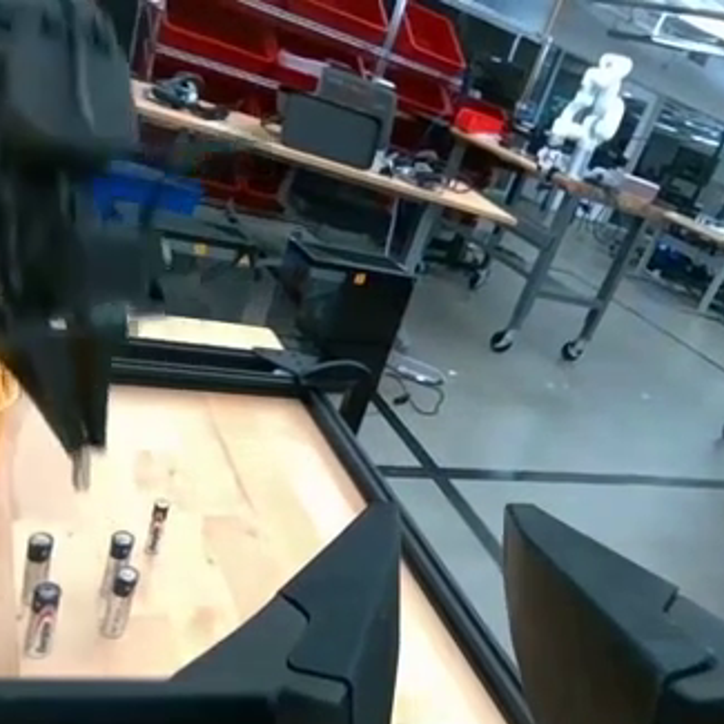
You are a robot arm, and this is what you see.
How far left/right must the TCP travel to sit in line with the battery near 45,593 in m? 0.197 m to the left
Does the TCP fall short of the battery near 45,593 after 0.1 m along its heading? Yes
